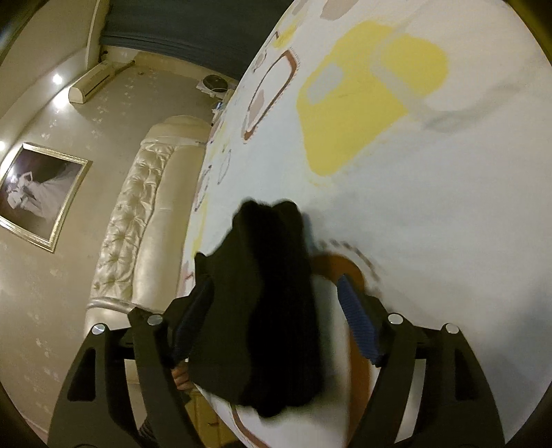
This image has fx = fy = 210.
Let me know the depth of the point at (257, 51). Give it in cm. Answer in JSON. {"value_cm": 199.8}
For my depth test, please say which of the cream tufted headboard seen at (138, 214) and the point at (410, 125) is the farther object. Answer in JSON. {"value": "cream tufted headboard seen at (138, 214)"}
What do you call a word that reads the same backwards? A palindrome
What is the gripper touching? It seems to be touching or very close to a dark, bunched-up cloth.
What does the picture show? A tilted view of a bedroom, with a dark cloth bunched up on a patterned bed in front of black gripper fingers.
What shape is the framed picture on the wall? Rectangular
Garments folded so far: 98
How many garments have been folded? 98 garments
The point at (156, 227) is how far from the camera? Give it in cm. Answer in JSON. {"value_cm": 111.6}
Now determine: the point at (180, 256) or the point at (190, 121), which is farther from the camera? Answer in JSON. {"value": "point at (190, 121)"}
